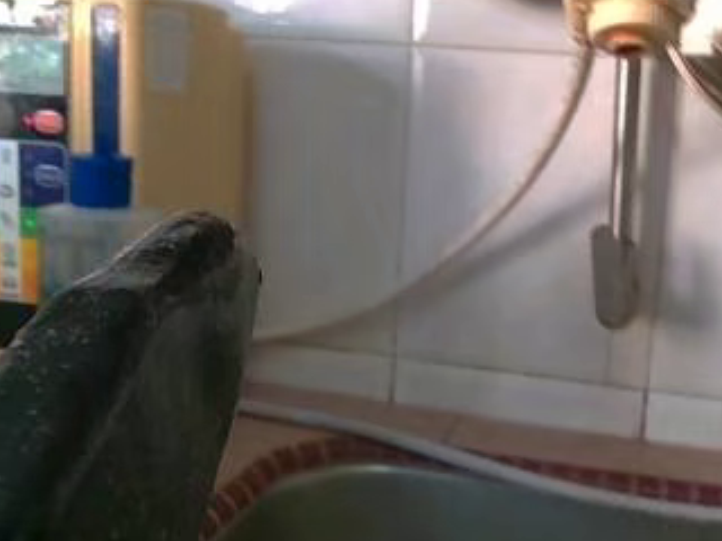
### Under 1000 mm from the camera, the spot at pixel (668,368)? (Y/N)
Y.

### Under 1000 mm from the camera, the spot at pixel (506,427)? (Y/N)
Y.

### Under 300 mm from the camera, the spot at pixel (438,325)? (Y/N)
N.

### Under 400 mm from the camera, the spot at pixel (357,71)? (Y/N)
N.

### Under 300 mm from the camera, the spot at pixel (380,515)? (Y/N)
N.

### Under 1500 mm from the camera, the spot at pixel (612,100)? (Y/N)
Y.

